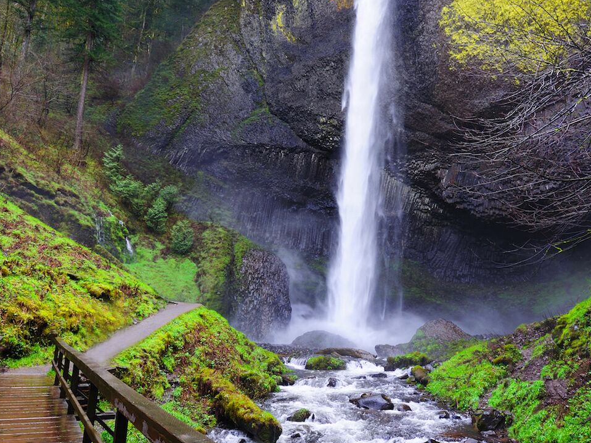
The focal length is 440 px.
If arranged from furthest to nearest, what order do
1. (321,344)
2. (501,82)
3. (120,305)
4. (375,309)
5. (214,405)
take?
(375,309)
(321,344)
(501,82)
(120,305)
(214,405)

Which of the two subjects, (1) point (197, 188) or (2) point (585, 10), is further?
(1) point (197, 188)

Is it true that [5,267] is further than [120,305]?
No

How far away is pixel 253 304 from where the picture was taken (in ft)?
72.4

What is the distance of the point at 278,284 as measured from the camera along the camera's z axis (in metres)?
23.2

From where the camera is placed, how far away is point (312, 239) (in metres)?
25.7

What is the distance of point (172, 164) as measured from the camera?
25.5 metres

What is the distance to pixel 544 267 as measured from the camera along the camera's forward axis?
22.3 m

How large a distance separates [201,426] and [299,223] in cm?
1863

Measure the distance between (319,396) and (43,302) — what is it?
254 inches

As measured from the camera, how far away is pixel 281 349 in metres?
18.6

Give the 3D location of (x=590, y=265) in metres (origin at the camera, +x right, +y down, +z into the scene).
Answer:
(15.03, 2.25, 21.24)

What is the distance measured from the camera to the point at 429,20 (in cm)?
1942

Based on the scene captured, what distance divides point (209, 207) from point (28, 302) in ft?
53.6

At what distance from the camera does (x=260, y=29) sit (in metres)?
24.9

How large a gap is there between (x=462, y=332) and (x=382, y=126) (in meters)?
10.8

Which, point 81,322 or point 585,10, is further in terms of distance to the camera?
point 585,10

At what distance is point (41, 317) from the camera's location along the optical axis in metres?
8.97

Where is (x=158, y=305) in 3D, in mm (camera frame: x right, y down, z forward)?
(-4580, 2844, 15225)

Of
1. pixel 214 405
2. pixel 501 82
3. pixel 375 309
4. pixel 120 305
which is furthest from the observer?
pixel 375 309

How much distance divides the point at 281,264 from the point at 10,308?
53.1 feet

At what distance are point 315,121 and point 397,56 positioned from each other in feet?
17.3

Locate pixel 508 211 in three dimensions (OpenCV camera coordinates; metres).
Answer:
(9.63, -0.47, 19.09)
